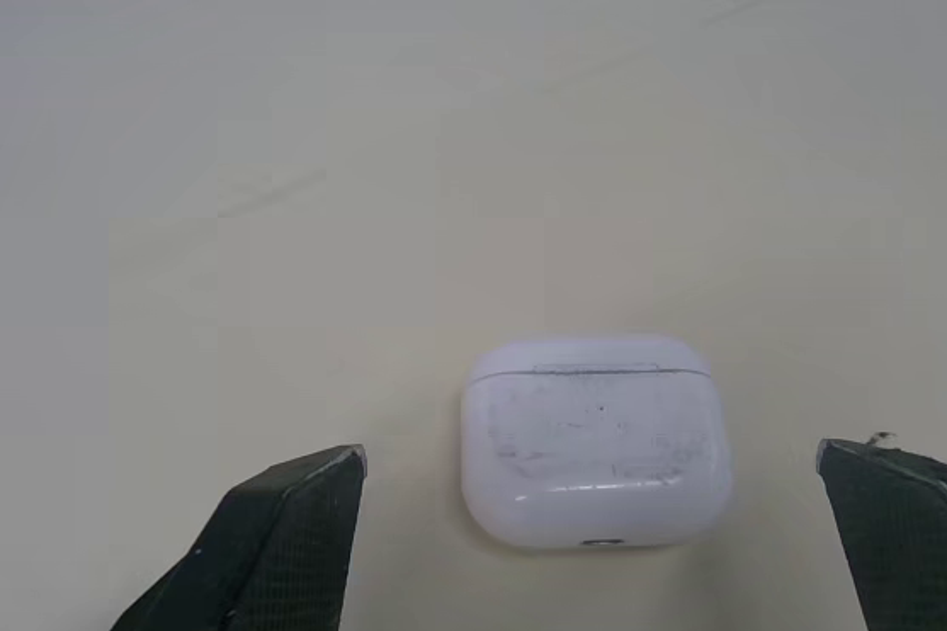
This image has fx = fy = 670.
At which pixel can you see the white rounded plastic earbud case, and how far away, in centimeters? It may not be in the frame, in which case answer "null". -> (597,437), 12.0 cm
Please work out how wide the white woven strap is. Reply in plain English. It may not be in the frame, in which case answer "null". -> null
